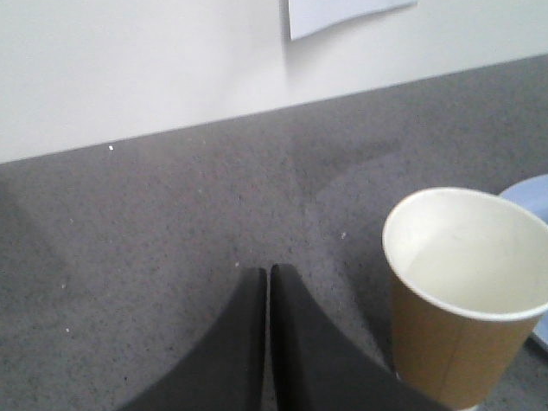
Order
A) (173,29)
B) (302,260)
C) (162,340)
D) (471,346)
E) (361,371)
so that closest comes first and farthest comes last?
(361,371) → (471,346) → (162,340) → (302,260) → (173,29)

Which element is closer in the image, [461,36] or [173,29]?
[173,29]

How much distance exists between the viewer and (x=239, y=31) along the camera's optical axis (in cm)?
53.8

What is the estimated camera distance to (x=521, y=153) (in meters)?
0.48

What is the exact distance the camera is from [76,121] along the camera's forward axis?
574mm

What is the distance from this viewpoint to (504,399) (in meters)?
0.29

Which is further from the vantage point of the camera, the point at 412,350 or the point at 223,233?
the point at 223,233

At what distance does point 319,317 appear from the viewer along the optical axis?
3.52 inches

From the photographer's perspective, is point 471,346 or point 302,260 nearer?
point 471,346

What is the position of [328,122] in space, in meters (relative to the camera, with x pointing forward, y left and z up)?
(0.570, -0.075, 0.112)

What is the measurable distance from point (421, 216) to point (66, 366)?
0.956 feet

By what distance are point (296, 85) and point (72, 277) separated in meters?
0.38

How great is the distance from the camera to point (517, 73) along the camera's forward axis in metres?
0.60

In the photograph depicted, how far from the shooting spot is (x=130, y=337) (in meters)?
0.35

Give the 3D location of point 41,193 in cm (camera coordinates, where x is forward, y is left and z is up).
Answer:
(52.1, 28.5, 1.5)

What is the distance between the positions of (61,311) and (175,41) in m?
0.34

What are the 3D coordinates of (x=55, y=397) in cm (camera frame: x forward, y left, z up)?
(32.3, 16.3, -14.3)

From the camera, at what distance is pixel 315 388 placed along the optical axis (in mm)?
65

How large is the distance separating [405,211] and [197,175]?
313 mm

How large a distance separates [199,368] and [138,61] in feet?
1.76

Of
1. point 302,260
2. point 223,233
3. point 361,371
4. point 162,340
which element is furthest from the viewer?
point 223,233

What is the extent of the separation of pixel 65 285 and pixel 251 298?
36.7cm

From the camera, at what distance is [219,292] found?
0.38 m
